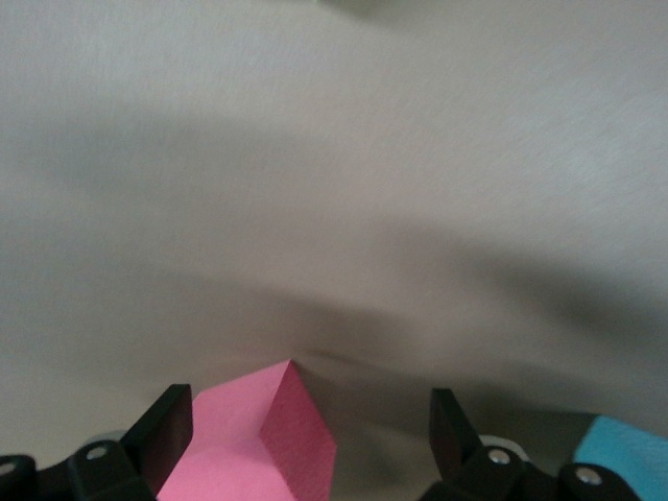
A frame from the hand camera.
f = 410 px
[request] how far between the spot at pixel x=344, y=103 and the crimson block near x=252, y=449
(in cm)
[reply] 15.1 centimetres
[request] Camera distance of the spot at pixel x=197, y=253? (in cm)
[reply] 20.7 centimetres.
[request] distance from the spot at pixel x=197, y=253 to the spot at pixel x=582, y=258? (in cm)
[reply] My estimate is 18.7 centimetres.
